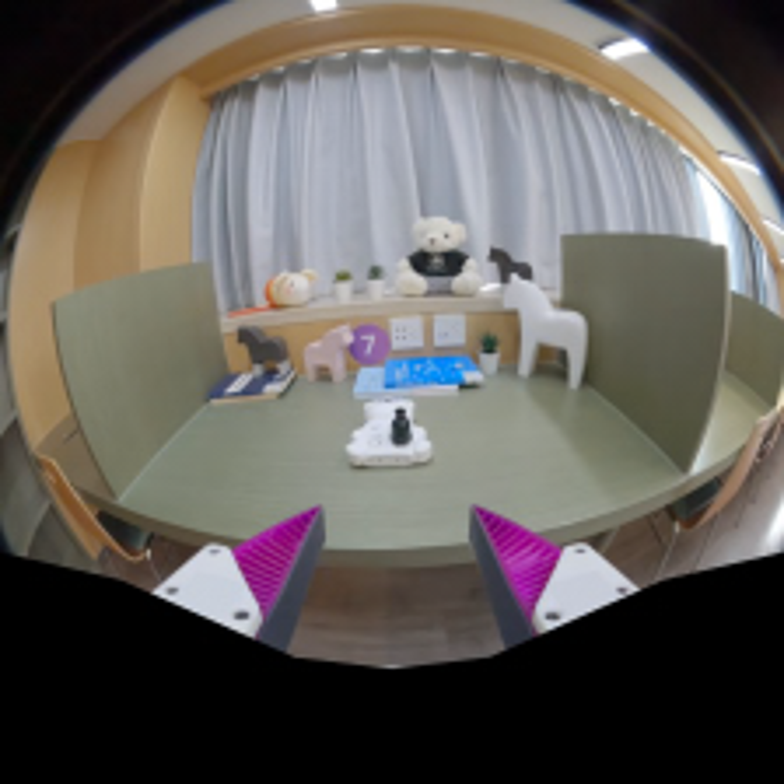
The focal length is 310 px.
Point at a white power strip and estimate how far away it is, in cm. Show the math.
Pixel: (390, 442)
Edge pixels: (351, 434), (425, 434)
Apparent span = 425 - 351 = 74 px
Physical span ~ 11.9 cm
Depth = focal length * physical span / apparent span = 310 * 11.9 / 74 = 49.9 cm
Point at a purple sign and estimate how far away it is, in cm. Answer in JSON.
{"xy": [369, 348], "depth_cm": 84.5}
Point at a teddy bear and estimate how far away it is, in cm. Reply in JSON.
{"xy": [439, 253], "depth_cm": 81.3}
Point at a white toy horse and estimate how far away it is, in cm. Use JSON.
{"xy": [551, 334], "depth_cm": 66.9}
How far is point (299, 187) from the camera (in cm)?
95.5
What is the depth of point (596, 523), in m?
0.32
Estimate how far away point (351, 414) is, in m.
0.64
